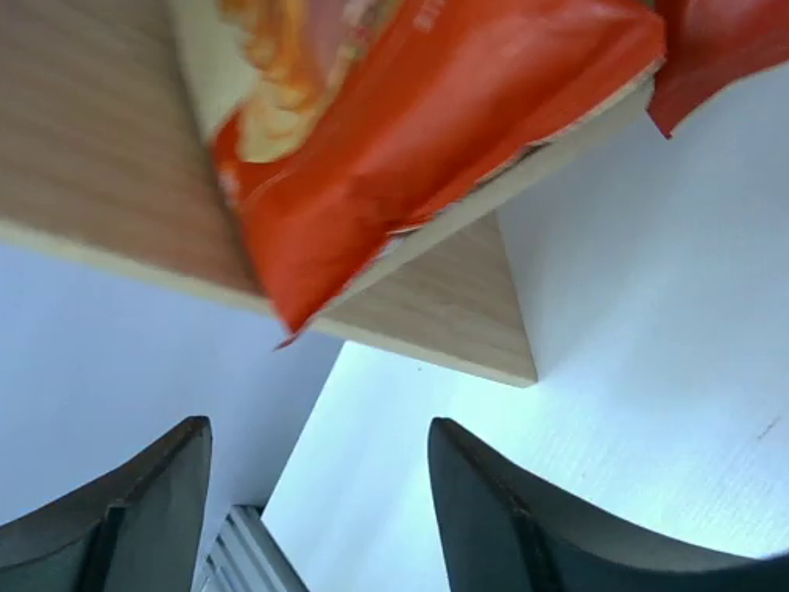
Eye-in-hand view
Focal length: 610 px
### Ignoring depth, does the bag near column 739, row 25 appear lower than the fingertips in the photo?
No.

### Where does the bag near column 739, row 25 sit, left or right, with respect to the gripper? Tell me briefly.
Should be right.

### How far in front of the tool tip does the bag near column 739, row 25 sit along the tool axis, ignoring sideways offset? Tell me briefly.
The bag near column 739, row 25: 0.060 m.

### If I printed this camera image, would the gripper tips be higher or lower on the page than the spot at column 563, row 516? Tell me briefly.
In the camera image, the gripper tips appear higher than the spot at column 563, row 516.

